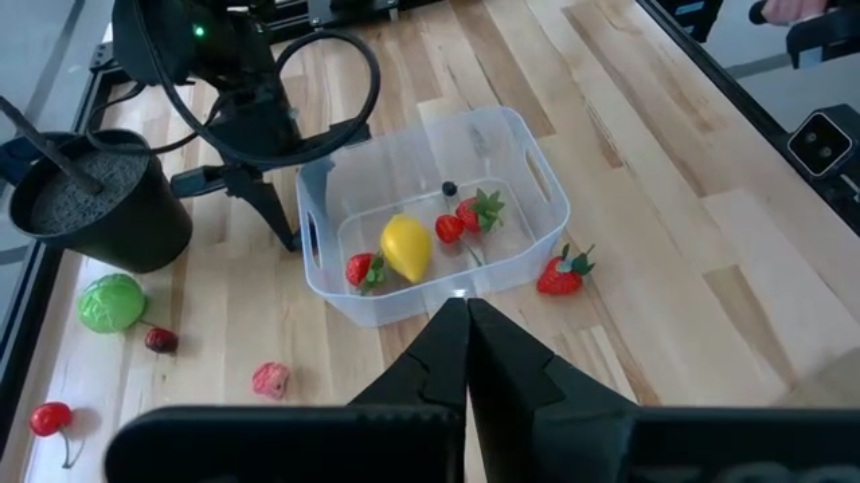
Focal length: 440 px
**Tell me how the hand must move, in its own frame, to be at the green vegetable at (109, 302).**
0.287 m to the left / 0.115 m down / 0.230 m forward

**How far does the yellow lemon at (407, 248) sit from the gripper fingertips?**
0.251 m

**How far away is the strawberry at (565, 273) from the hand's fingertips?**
0.257 m

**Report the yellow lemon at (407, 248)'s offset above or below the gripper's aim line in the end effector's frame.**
0.069 m down

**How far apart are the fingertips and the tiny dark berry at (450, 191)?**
0.312 m

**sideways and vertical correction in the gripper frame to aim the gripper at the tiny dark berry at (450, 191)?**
0.005 m to the right / 0.037 m down

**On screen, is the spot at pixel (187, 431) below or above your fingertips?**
below

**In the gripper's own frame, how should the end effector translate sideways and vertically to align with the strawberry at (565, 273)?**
0.094 m to the right / 0.084 m down

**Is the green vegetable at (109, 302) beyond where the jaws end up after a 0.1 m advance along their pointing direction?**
yes

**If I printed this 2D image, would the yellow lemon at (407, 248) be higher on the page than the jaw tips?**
yes

